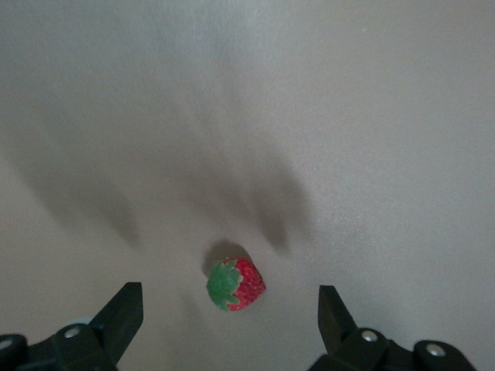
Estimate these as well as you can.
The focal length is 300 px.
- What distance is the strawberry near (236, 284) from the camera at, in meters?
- 0.175 m
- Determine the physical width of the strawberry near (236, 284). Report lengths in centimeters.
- 3.2 cm
